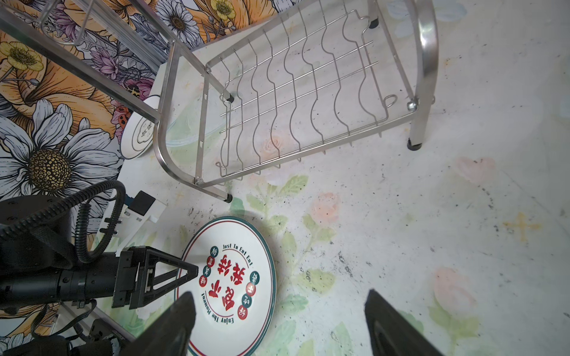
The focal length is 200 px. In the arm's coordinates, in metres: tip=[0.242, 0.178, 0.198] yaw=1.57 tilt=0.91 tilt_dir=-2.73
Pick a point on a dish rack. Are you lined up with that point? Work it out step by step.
Dish rack: at (282, 128)
Spot straight below the gripper: (348, 277)
Error right in the picture: about -0.091 m
Error up in the picture: about 0.231 m
Picture right, in the arm's axes = (cos(yaw), sin(yaw)) = (cos(1.57), sin(1.57)) = (0.001, 1.000)
Picture up, in the arm's axes = (-sin(yaw), cos(yaw)) = (-1.000, 0.001)
Move = error right * picture right + error up * picture up = -0.091 * (0.001, 1.000) + 0.231 * (-1.000, 0.001) = (-0.231, -0.091) m
Target = tip + move = (0.242, 0.178) + (-0.231, -0.091) = (0.011, 0.087) m
Distance to move = sqrt((-0.231)^2 + (-0.091)^2) = 0.248 m
Lined up (within 0.02 m)? 0.248 >= 0.02, so no
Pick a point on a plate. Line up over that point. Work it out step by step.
Plate: at (232, 289)
Spot straight below the gripper: (348, 277)
Error right in the picture: about -0.180 m
Error up in the picture: about -0.024 m
Picture right, in the arm's axes = (cos(yaw), sin(yaw)) = (cos(1.57), sin(1.57)) = (0.001, 1.000)
Picture up, in the arm's axes = (-sin(yaw), cos(yaw)) = (-1.000, 0.001)
Move = error right * picture right + error up * picture up = -0.180 * (0.001, 1.000) + (-0.024) * (-1.000, 0.001) = (0.024, -0.180) m
Target = tip + move = (0.242, 0.178) + (0.024, -0.180) = (0.266, -0.002) m
Distance to move = sqrt(0.024^2 + (-0.180)^2) = 0.182 m
Already lined up (within 0.02 m)? 0.182 >= 0.02, so no
